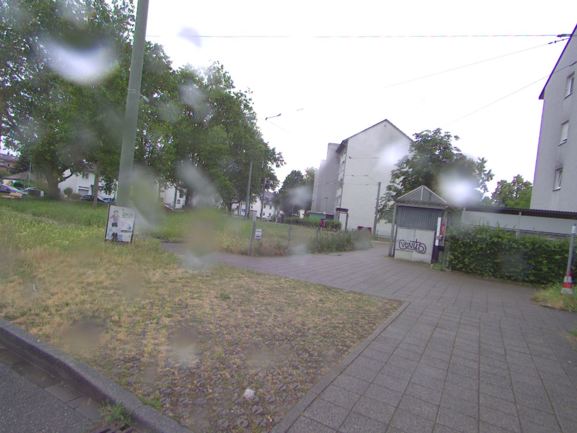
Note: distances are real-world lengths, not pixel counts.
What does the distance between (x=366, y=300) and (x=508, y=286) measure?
6457 millimetres

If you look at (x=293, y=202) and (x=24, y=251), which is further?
(x=293, y=202)

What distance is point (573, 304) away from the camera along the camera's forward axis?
26.3 feet

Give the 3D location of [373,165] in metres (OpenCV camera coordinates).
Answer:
(12.98, -7.51, 55.19)

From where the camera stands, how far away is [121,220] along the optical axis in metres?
8.98

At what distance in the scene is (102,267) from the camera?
6908 millimetres

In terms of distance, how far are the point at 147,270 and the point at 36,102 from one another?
1132 inches

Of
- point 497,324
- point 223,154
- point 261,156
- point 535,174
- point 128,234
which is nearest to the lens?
point 497,324

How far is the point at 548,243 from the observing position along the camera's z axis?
11.5m

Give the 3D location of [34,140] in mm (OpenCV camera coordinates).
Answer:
(-18554, -5301, 25557)

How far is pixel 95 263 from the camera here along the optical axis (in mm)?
7112

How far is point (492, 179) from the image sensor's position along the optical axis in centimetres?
6681

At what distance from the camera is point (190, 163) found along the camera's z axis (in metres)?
43.0

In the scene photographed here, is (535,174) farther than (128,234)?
Yes

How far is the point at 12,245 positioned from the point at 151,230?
842 cm

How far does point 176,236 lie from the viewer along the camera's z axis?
50.2 ft

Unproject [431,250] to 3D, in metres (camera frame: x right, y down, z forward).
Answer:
(6.11, 1.41, 15.45)

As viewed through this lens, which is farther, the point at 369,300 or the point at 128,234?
the point at 128,234

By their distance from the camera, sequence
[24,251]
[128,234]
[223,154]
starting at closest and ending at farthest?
1. [24,251]
2. [128,234]
3. [223,154]

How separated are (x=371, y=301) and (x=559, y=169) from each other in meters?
20.7

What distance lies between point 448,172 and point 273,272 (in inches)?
1395

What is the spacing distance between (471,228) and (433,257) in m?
3.27

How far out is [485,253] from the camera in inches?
478
